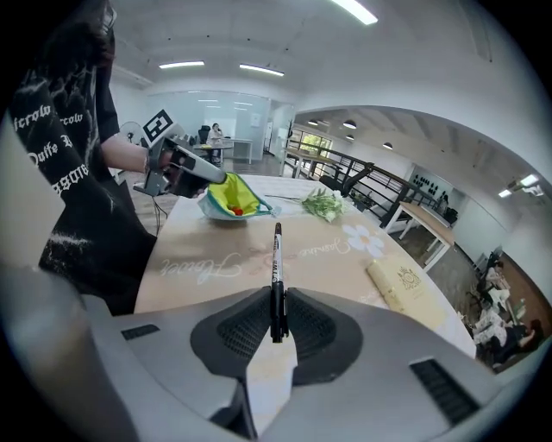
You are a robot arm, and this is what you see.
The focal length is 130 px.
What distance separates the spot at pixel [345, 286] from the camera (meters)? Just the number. 0.250
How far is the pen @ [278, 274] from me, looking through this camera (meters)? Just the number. 0.127
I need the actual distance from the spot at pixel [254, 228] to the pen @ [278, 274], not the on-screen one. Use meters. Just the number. 0.236
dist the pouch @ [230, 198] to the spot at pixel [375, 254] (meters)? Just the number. 0.445
